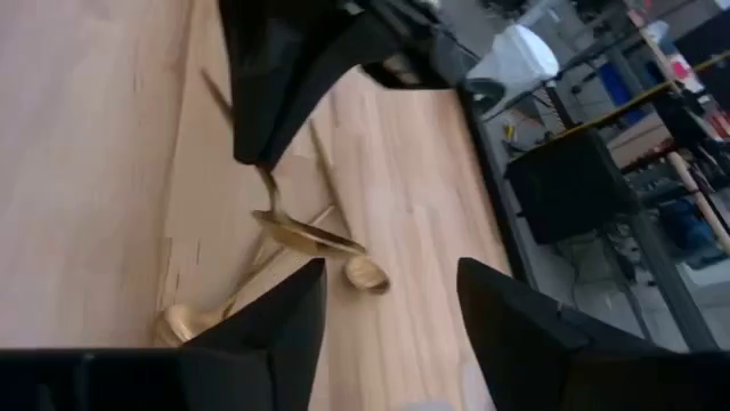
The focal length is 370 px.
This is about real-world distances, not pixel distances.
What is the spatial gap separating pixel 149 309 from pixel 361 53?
0.175 meters

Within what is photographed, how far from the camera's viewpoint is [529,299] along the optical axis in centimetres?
7.8

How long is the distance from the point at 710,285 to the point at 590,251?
0.632 meters

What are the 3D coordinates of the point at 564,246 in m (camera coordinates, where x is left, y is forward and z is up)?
(-1.405, 2.567, -0.258)

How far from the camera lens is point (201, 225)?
0.794 ft

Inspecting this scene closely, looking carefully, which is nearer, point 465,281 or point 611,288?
point 465,281

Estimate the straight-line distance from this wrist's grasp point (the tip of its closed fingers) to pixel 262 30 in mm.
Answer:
105

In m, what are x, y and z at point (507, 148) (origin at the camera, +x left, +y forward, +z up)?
(-1.061, 2.711, 0.440)

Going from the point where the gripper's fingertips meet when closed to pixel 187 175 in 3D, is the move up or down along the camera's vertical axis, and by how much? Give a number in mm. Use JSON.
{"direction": "up", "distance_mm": 41}

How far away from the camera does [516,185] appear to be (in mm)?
2376

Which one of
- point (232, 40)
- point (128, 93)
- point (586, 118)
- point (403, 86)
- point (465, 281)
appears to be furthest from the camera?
point (586, 118)

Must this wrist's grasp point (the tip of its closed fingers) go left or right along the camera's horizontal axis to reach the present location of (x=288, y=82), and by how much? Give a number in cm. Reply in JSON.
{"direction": "left", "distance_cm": 4.1}

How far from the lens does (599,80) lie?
3804 millimetres

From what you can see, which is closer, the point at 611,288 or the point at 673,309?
the point at 673,309

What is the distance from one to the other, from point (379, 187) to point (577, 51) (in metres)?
5.019

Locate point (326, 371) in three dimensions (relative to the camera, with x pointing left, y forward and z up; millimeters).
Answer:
(24, 251, -110)

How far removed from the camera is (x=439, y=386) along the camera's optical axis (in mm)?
307

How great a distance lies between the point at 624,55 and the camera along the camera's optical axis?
3.660 meters

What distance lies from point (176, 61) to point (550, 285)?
2.415 m

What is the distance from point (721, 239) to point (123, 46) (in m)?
2.755

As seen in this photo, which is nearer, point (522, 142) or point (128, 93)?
point (128, 93)

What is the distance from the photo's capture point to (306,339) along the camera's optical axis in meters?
0.081

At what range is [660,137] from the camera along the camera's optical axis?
273.7 cm

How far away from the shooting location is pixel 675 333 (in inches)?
90.08

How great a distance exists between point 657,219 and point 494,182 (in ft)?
8.304

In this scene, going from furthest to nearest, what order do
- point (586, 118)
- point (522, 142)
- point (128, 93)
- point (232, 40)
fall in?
point (586, 118), point (522, 142), point (128, 93), point (232, 40)

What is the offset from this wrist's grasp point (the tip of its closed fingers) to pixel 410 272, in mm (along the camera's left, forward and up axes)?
(-34, 237, -40)
